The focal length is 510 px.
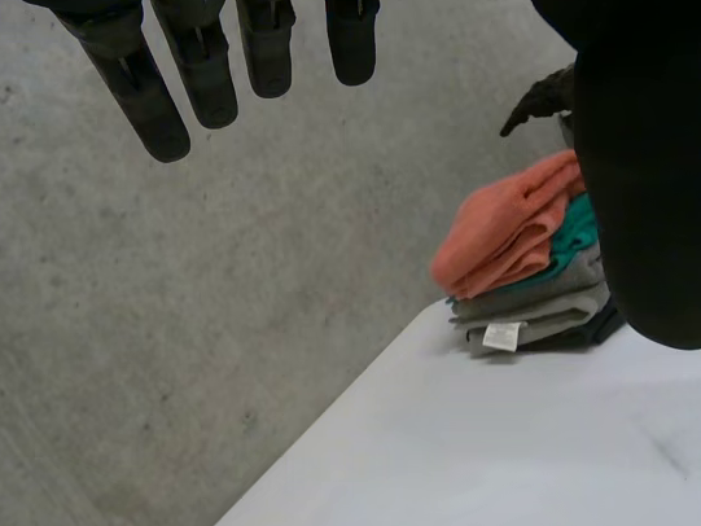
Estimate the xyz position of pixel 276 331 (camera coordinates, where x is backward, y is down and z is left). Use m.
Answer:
(-0.767, 0.102, 0.110)

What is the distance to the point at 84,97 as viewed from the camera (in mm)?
667

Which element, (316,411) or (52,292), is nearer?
(52,292)

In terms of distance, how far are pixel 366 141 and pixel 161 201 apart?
441mm

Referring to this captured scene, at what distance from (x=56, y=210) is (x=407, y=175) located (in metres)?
0.655

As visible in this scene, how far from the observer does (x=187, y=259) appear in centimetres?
70.3

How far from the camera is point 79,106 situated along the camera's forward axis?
2.163ft

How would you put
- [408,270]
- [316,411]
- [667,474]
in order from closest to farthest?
[667,474]
[316,411]
[408,270]

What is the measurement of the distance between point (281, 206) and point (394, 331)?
0.303 m

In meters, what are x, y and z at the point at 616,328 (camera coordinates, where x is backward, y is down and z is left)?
(-0.539, 0.071, -0.289)

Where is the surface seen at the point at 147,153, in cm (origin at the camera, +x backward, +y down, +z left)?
(-70.2, -14.9, 27.6)

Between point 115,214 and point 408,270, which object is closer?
point 115,214

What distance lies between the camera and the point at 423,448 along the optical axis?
1.744 ft

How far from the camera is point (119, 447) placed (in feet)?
1.945

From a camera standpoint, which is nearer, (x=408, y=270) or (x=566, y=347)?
(x=566, y=347)

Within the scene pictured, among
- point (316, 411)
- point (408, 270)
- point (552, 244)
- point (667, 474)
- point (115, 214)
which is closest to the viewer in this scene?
point (667, 474)

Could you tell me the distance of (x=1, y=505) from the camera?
0.513 meters

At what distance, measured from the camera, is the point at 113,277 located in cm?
63.5

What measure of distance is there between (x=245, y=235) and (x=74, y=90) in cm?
28.6

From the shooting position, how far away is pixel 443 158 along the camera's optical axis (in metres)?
1.153

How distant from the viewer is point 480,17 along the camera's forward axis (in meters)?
1.431

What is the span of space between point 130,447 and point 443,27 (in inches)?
46.22

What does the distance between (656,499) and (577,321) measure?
22.1cm
